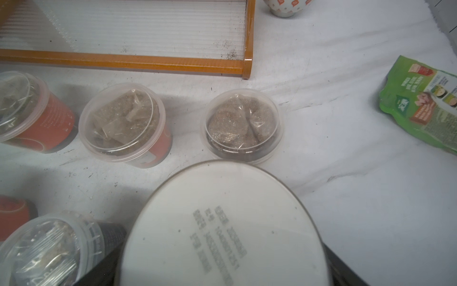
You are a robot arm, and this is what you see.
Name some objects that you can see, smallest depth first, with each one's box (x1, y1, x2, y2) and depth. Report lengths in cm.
- plastic cup with lid: [200, 89, 284, 164], 15.0 cm
- plastic cup with lid: [79, 83, 172, 169], 15.5 cm
- orange framed tray: [0, 0, 255, 79], 22.8 cm

